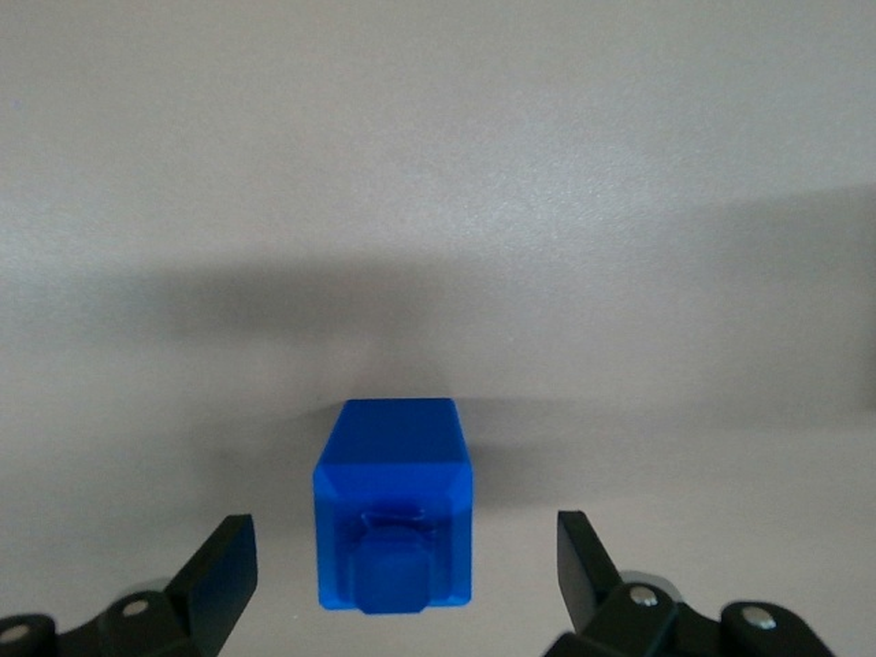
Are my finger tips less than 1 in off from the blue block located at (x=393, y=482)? Yes.
